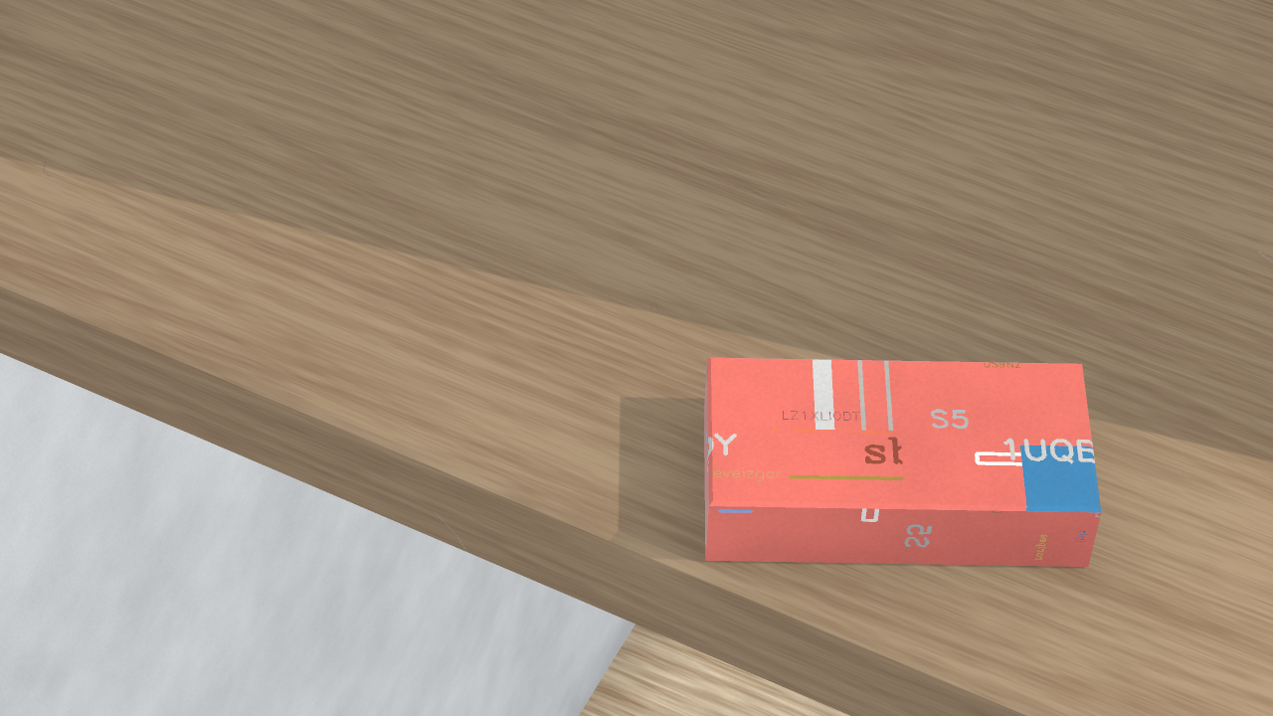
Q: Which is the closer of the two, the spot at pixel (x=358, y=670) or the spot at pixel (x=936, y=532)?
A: The spot at pixel (x=936, y=532)
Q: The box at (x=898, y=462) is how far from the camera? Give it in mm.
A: Roughly 566 mm
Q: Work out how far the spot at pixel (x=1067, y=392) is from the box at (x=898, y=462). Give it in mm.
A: Roughly 42 mm
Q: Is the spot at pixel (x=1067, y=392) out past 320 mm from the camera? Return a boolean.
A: True
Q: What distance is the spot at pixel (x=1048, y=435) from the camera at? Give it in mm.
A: Roughly 571 mm
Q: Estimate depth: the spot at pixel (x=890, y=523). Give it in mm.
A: Roughly 563 mm
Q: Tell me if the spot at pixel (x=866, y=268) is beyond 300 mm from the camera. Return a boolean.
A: True
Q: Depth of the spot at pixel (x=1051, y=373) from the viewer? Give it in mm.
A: Roughly 582 mm
